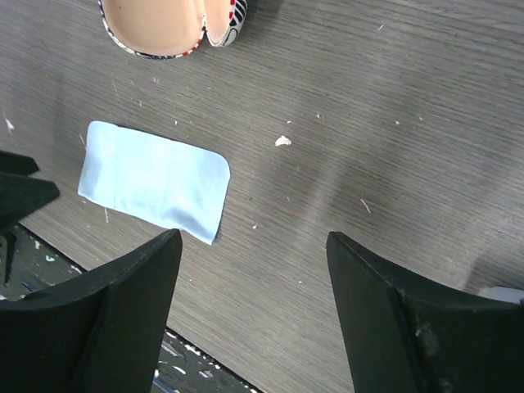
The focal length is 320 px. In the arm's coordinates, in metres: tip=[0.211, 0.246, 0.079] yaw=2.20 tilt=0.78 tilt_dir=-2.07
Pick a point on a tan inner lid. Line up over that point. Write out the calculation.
Tan inner lid: pixel (159, 28)
Spot straight below the gripper: (296, 209)
Error right in the picture: about -0.078 m
Error up in the picture: about 0.112 m
Picture right, in the arm's axes = (cos(yaw), sin(yaw)) = (cos(2.20), sin(2.20)) = (-0.589, 0.808)
Picture up, in the arm's axes = (-sin(yaw), cos(yaw)) = (-0.808, -0.589)
Move = error right * picture right + error up * picture up = -0.078 * (-0.589, 0.808) + 0.112 * (-0.808, -0.589) = (-0.045, -0.129) m
Target = tip + move = (0.211, 0.246) + (-0.045, -0.129) = (0.166, 0.117) m
Distance to move = sqrt((-0.045)^2 + (-0.129)^2) = 0.137 m
Lined up before moving (within 0.02 m)? 0.137 >= 0.02, so no
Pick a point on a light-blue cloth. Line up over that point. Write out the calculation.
Light-blue cloth: pixel (168, 183)
Spot straight below the gripper: (296, 209)
Error right in the picture: about -0.101 m
Error up in the picture: about 0.012 m
Picture right, in the arm's axes = (cos(yaw), sin(yaw)) = (cos(2.20), sin(2.20)) = (-0.589, 0.808)
Picture up, in the arm's axes = (-sin(yaw), cos(yaw)) = (-0.808, -0.589)
Move = error right * picture right + error up * picture up = -0.101 * (-0.589, 0.808) + 0.012 * (-0.808, -0.589) = (0.050, -0.089) m
Target = tip + move = (0.211, 0.246) + (0.050, -0.089) = (0.261, 0.157) m
Distance to move = sqrt(0.050^2 + (-0.089)^2) = 0.102 m
Lined up before moving (within 0.02 m)? 0.102 >= 0.02, so no
